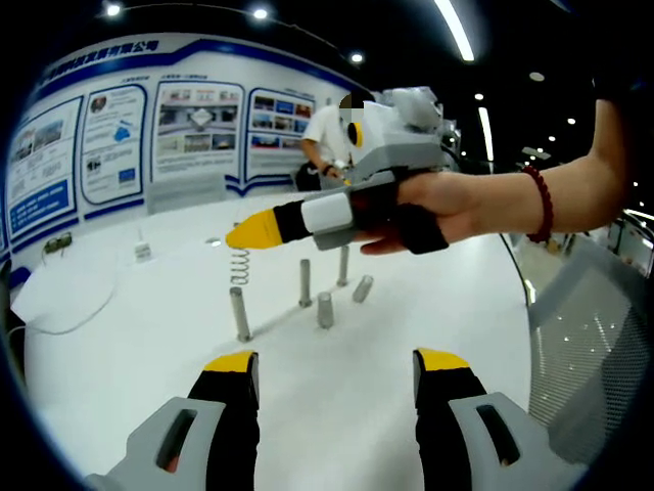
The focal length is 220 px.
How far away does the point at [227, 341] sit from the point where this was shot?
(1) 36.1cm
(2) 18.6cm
2
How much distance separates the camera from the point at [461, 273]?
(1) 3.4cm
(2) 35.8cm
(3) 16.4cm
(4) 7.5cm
2
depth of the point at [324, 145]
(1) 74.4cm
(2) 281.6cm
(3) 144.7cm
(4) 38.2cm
3
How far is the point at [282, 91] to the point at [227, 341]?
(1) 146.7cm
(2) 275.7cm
2
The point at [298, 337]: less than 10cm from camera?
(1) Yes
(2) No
2
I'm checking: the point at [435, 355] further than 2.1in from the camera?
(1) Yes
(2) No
1
